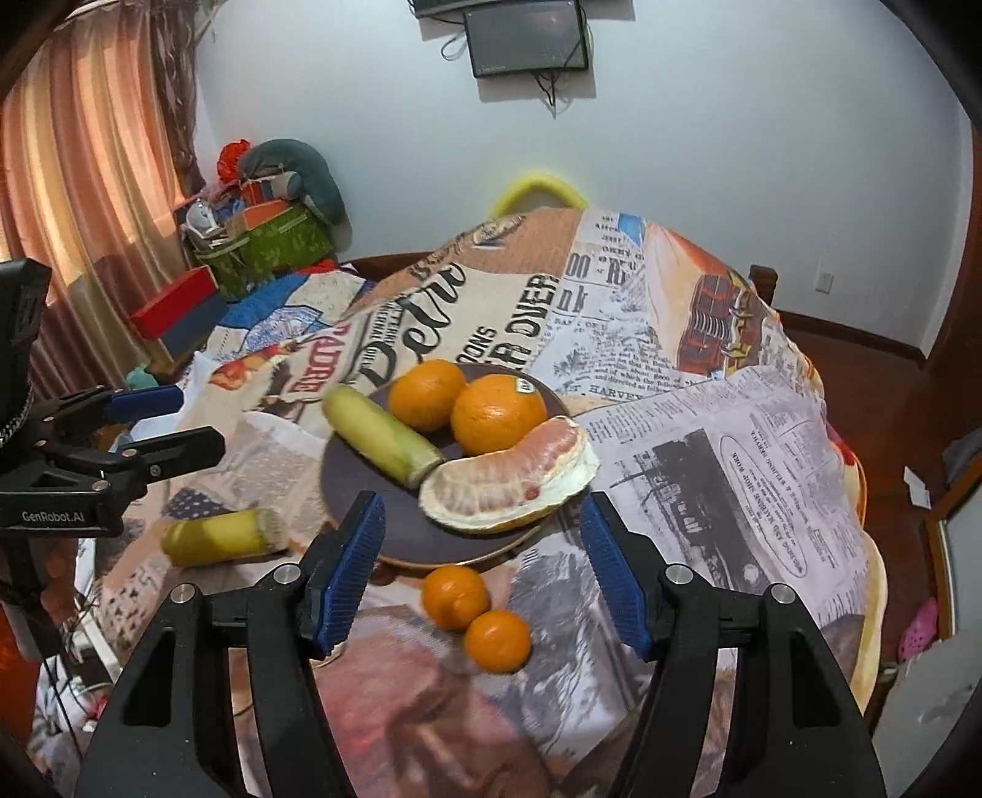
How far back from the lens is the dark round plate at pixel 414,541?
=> Roughly 23.0 cm
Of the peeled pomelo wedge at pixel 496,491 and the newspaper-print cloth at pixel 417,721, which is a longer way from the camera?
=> The peeled pomelo wedge
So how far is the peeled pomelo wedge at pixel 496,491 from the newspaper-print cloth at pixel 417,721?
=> Roughly 14.4 cm
